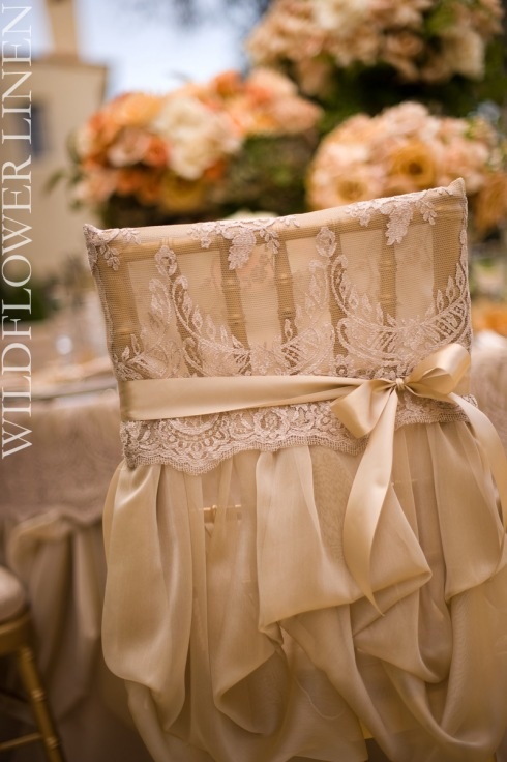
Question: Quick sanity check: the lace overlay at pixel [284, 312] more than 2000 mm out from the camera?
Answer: nope

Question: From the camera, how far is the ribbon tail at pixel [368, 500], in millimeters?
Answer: The depth is 1306 mm.

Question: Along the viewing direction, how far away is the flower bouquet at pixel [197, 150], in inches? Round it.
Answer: The depth is 78 in.

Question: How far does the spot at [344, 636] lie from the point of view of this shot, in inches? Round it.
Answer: Depth: 53 in.

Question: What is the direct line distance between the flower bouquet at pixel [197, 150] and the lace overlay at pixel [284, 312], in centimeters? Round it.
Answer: About 72 cm apart.

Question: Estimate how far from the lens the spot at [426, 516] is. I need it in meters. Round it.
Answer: It's roughly 1.38 m from the lens.

